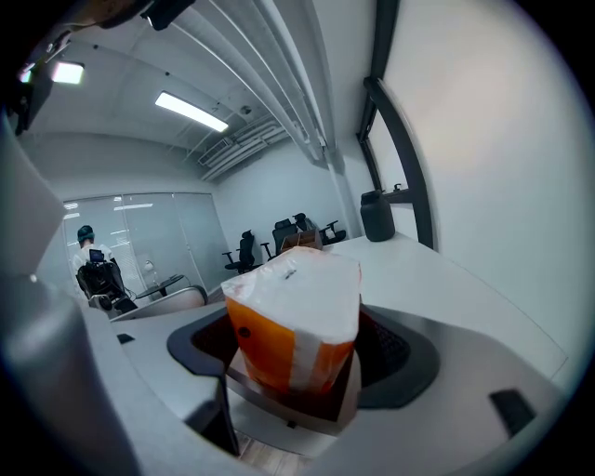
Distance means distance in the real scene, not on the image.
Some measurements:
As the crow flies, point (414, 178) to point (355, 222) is 184 cm.
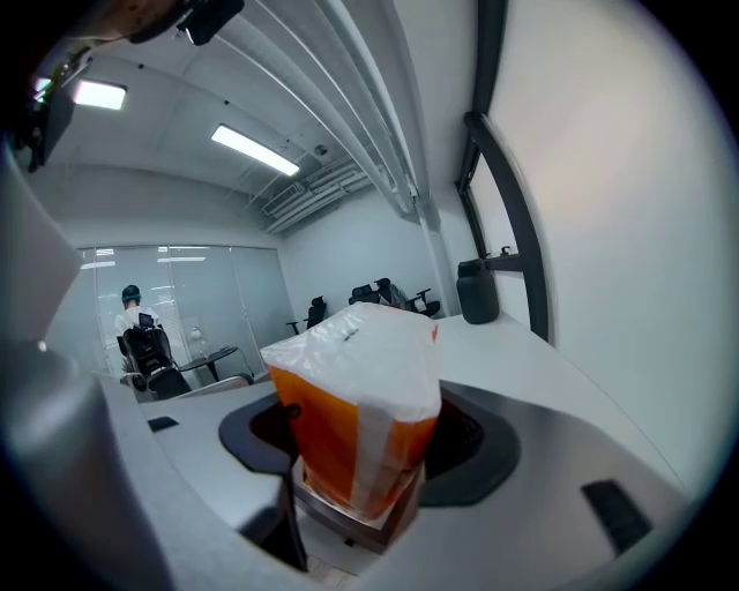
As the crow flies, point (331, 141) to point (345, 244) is 175 cm.
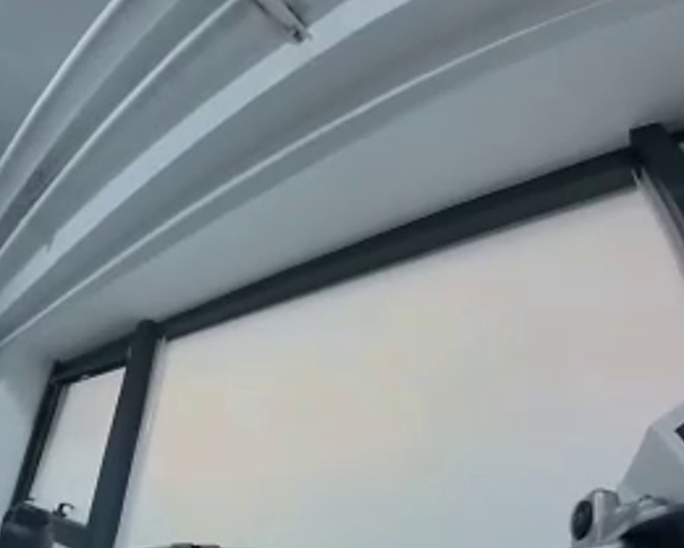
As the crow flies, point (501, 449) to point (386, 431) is 25 cm.
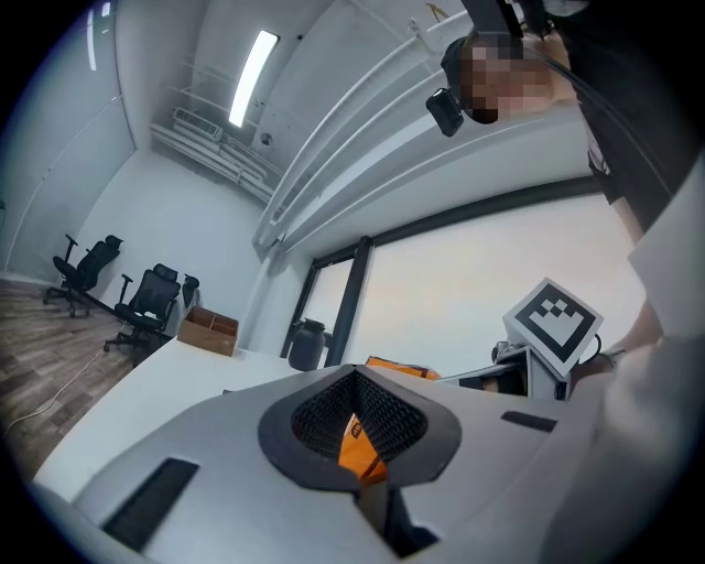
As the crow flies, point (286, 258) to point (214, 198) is 176 cm.
